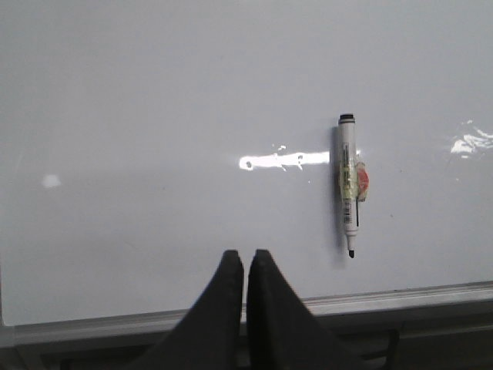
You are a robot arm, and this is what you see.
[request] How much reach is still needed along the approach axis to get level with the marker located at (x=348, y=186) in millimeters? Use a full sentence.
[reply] The forward distance from the fingertips along the tool axis to the marker located at (x=348, y=186) is 228 mm.
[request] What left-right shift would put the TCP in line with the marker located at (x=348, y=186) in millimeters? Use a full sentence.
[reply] Lining my fingers up with the marker located at (x=348, y=186) takes a sideways move of 98 mm right.
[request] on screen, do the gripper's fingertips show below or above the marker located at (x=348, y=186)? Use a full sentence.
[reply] In the photo, the gripper's fingertips are below the marker located at (x=348, y=186).
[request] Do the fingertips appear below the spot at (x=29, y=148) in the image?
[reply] Yes.
